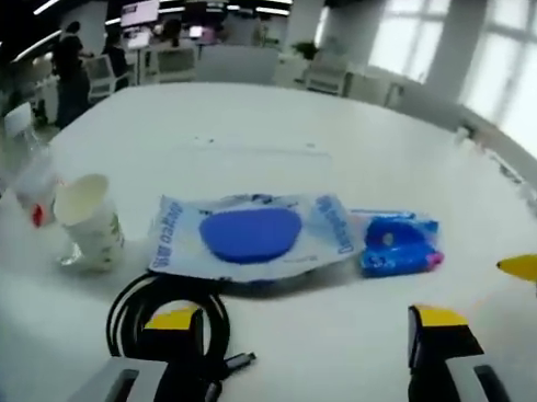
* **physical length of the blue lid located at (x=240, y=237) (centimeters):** 10.1
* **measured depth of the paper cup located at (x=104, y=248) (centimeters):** 15.8
